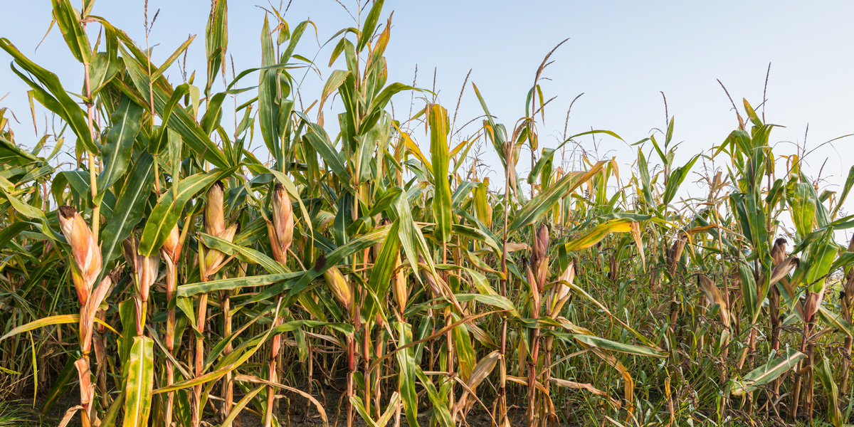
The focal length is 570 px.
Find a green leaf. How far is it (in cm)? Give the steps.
Pixel: (234, 283)
Endpoints: (178, 291), (303, 273)
Size in pixels = √((303 - 178)² + (291 - 273)²) = 126 px
Actual size ≈ 33.9 cm
Depth = focal length × actual size / size in pixels = 570 × 33.9 / 126 = 153.4 cm
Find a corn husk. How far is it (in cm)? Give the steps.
Pixel: (80, 251)
Endpoints: (70, 206), (85, 303)
Size in pixels = √((85 - 70)² + (303 - 206)²) = 98 px
Actual size ≈ 25.0 cm
Depth = focal length × actual size / size in pixels = 570 × 25.0 / 98 = 145.4 cm
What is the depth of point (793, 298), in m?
2.049
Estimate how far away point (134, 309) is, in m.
1.583
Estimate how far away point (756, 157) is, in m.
2.021
